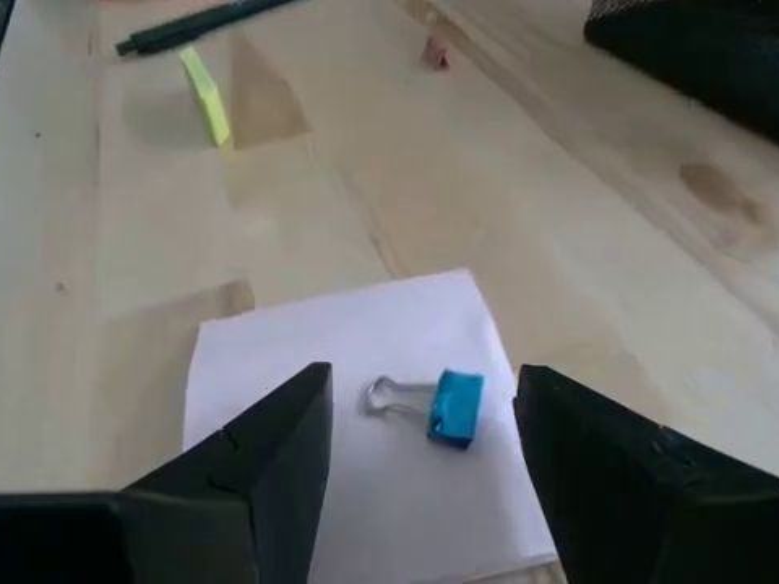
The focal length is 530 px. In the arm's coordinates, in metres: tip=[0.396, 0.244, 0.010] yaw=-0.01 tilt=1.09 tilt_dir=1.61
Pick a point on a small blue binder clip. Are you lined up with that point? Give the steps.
Small blue binder clip: at (451, 404)
Spot straight below the gripper: (433, 408)
Gap right in the picture ~ 0.004 m
Gap up in the picture ~ 0.001 m
Picture right, in the arm's axes = (cos(yaw), sin(yaw)) = (cos(-0.01), sin(-0.01)) = (1.000, -0.010)
Picture up, in the arm's axes = (-sin(yaw), cos(yaw)) = (0.010, 1.000)
Move = gap right * picture right + gap up * picture up = 0.004 * (1.000, -0.010) + 0.001 * (0.010, 1.000) = (0.004, 0.001) m
Goal = tip + move = (0.396, 0.244) + (0.004, 0.001) = (0.400, 0.245) m
Length of the move = sqrt(0.004**2 + 0.001**2) = 0.004 m
Lined up (within 0.02 m)? 0.004 < 0.02, so yes
